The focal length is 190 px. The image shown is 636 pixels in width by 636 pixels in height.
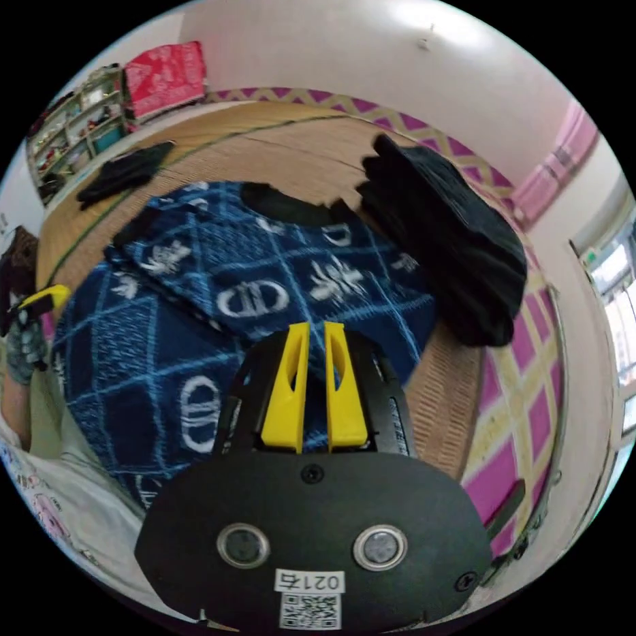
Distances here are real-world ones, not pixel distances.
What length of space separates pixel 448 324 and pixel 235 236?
35.5cm

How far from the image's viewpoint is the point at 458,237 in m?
0.232

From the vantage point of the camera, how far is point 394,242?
1.027 ft

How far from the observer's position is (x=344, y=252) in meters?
0.273

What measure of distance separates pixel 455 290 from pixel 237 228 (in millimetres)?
343

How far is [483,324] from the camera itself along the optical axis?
0.742 ft

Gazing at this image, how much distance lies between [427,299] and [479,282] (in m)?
0.085

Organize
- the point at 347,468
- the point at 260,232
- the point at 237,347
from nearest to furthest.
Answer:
1. the point at 347,468
2. the point at 237,347
3. the point at 260,232

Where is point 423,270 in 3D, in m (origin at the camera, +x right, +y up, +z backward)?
(0.181, 0.082, -0.296)

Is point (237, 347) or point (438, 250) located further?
point (438, 250)

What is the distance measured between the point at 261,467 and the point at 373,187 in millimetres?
428

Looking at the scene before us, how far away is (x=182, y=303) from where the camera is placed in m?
0.189

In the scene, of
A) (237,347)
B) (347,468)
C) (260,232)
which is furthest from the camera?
(260,232)

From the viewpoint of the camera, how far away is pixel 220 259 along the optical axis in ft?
0.732

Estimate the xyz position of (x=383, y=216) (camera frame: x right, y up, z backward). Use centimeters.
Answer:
(12.3, 19.1, -32.4)

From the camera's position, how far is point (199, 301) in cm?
19.1

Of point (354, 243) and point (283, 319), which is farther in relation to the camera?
point (354, 243)

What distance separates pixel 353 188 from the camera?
36.7 centimetres

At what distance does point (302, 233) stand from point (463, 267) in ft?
0.815

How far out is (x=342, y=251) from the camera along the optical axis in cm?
27.3

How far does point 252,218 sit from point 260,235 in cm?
4.4

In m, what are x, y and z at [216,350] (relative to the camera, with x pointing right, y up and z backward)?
(-0.102, -0.032, -0.177)
